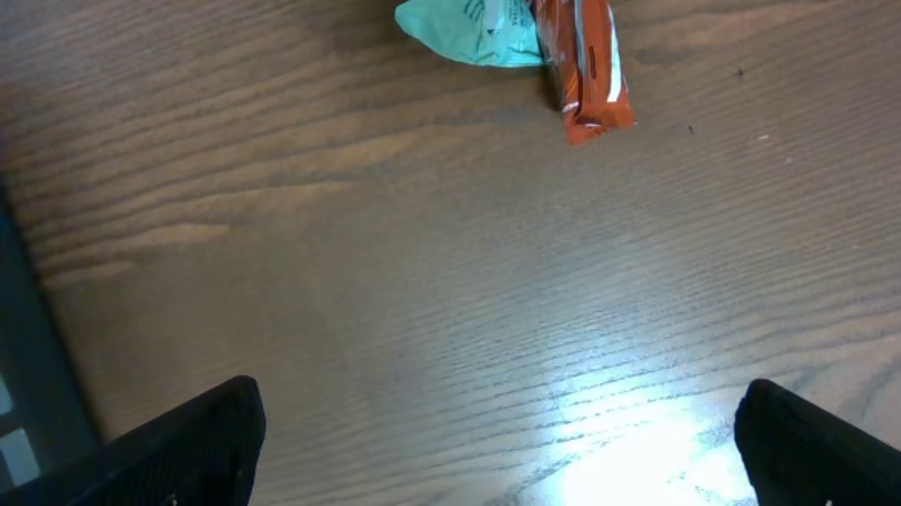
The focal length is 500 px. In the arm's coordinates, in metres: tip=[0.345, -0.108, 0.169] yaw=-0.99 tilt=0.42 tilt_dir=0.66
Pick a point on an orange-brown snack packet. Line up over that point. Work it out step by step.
Orange-brown snack packet: pixel (578, 69)
Where the gripper would land: (504, 280)
Offset right in the image ~ 0.034 m
Offset up in the image ~ 0.103 m
Image right, in the arm's axes = (cos(yaw), sin(yaw)) = (cos(-0.99), sin(-0.99)) = (0.549, -0.836)
Image up, in the arm's axes = (-sin(yaw), cos(yaw)) = (0.836, 0.549)
Move = offset right * image right + offset up * image up = 0.034 * (0.549, -0.836) + 0.103 * (0.836, 0.549) = (0.105, 0.028) m
Goal = tip + move = (0.345, -0.108) + (0.105, 0.028) = (0.450, -0.080) m
Length of the move = sqrt(0.105**2 + 0.028**2) = 0.109 m
Lined up to begin with (within 0.02 m)? 0.109 >= 0.02, so no
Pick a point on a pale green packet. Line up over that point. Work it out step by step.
Pale green packet: pixel (466, 16)
Where the gripper would land: (504, 280)
Offset right in the image ~ -0.017 m
Offset up in the image ~ 0.125 m
Image right, in the arm's axes = (cos(yaw), sin(yaw)) = (cos(-0.99), sin(-0.99)) = (0.549, -0.836)
Image up, in the arm's axes = (-sin(yaw), cos(yaw)) = (0.836, 0.549)
Move = offset right * image right + offset up * image up = -0.017 * (0.549, -0.836) + 0.125 * (0.836, 0.549) = (0.095, 0.083) m
Goal = tip + move = (0.345, -0.108) + (0.095, 0.083) = (0.440, -0.025) m
Length of the move = sqrt(0.095**2 + 0.083**2) = 0.126 m
Lined up to begin with (within 0.02 m)? 0.126 >= 0.02, so no
